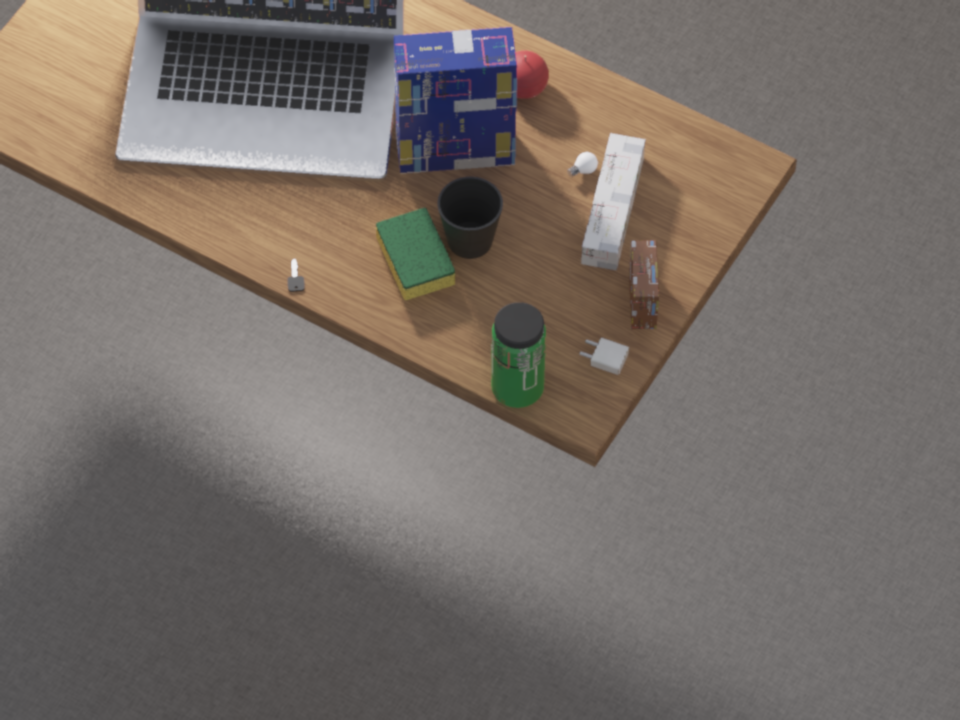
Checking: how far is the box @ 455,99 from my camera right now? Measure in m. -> 4.44 m
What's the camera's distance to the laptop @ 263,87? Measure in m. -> 4.62 m
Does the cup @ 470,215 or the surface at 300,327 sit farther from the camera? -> the surface at 300,327
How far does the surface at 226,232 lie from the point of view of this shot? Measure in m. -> 4.51 m
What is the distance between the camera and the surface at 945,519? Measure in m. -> 5.37 m
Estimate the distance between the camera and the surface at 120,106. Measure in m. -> 4.62 m
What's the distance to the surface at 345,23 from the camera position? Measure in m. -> 4.66 m
